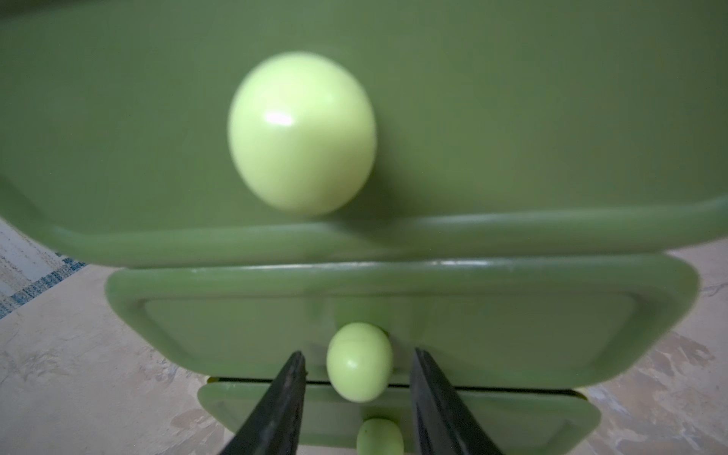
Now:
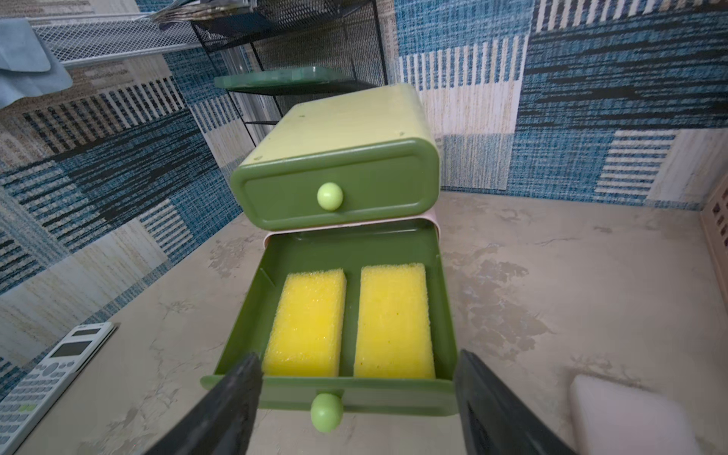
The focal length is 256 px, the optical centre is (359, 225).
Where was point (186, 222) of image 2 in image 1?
hidden
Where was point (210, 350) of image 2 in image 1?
out of view
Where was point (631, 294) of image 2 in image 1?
out of view
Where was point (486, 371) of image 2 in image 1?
on the gripper
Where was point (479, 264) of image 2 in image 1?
hidden
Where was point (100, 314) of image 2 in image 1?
out of view
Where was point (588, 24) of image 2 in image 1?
out of view
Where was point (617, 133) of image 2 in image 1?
out of view
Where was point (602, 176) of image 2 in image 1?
out of view
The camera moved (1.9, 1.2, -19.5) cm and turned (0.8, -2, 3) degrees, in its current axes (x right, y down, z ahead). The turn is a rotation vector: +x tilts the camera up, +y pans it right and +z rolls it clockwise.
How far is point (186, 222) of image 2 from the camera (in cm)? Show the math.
In image 1: hidden, so can't triangulate
Estimated depth ≈ 62.4 cm
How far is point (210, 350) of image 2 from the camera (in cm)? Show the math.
In image 1: out of view, so can't triangulate
Estimated depth ≈ 36.8 cm
